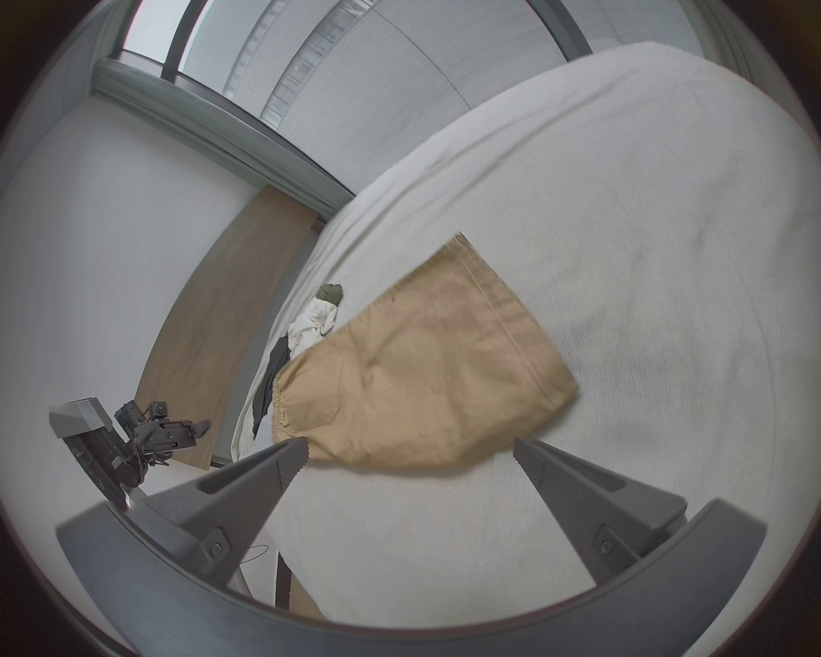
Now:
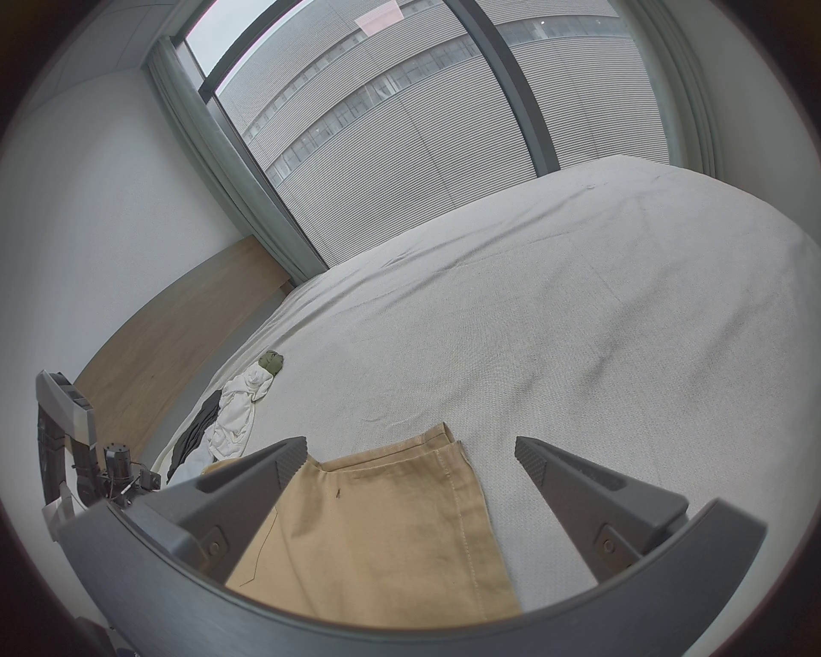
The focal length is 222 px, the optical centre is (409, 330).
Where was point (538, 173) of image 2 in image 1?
[567, 58]
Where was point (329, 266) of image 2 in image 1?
[354, 192]
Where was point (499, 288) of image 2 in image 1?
[574, 167]
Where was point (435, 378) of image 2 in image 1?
[533, 260]
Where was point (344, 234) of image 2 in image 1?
[363, 155]
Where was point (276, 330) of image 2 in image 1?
[323, 265]
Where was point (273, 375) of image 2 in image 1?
[336, 304]
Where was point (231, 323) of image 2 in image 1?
[274, 274]
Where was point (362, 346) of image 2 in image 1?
[431, 249]
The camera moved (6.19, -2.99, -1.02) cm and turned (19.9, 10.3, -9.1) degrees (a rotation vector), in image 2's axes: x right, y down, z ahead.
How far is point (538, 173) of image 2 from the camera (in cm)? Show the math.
In image 1: (567, 58)
Lens distortion: too large to triangulate
Estimated depth ≈ 82.2 cm
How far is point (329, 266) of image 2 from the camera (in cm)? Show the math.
In image 1: (354, 192)
Lens distortion: too large to triangulate
Estimated depth ≈ 135.6 cm
